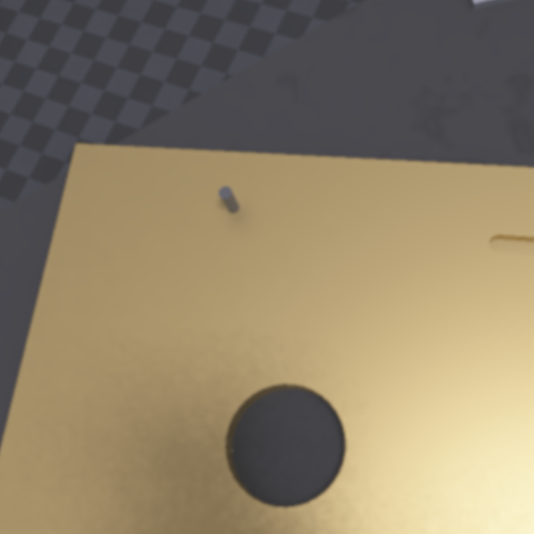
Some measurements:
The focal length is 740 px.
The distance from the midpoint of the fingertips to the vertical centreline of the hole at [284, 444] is 4.9 centimeters.
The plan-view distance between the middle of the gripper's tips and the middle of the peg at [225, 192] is 13.6 centimeters.
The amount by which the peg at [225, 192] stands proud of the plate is 1.3 centimeters.
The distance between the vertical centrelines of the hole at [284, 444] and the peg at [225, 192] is 8.7 centimeters.
